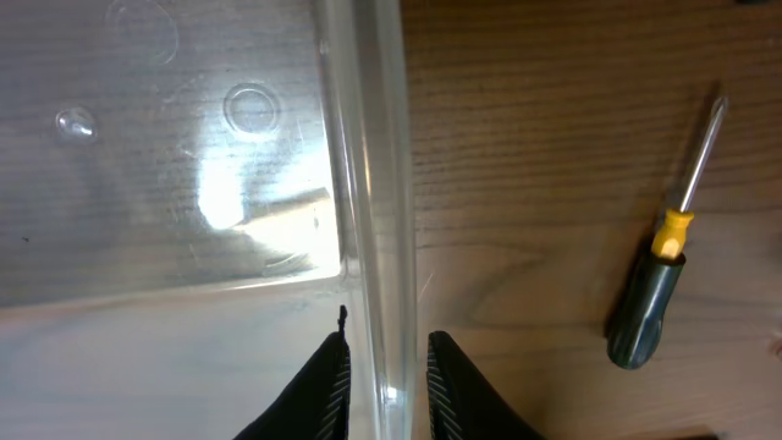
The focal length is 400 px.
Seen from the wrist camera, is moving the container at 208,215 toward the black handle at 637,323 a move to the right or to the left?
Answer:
right
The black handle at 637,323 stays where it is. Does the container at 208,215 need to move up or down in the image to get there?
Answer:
down
